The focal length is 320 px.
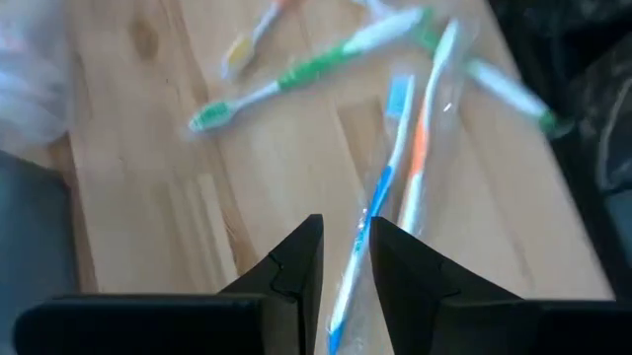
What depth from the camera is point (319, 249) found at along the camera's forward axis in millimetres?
85

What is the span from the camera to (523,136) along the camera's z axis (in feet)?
0.751

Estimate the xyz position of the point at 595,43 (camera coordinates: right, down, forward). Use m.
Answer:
(0.211, -0.104, 0.241)

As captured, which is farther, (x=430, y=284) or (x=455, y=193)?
(x=455, y=193)

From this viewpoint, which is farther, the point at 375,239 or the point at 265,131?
the point at 265,131

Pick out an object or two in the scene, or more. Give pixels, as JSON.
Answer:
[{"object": "blue toothbrush", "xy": [370, 222]}]

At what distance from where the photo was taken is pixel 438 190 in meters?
0.221

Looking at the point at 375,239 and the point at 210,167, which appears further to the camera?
the point at 210,167

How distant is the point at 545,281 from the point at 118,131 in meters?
0.311

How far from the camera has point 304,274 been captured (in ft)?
0.215

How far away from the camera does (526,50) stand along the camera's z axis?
0.234m

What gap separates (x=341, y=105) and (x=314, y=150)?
3.9cm

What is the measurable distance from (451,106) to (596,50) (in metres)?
0.124

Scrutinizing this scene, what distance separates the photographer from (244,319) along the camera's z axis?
3.4 centimetres

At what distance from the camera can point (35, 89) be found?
220mm

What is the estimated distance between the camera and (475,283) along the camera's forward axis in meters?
0.062

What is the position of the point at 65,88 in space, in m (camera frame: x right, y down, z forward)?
(-0.183, -0.067, 0.229)

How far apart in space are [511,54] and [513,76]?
0.057 ft
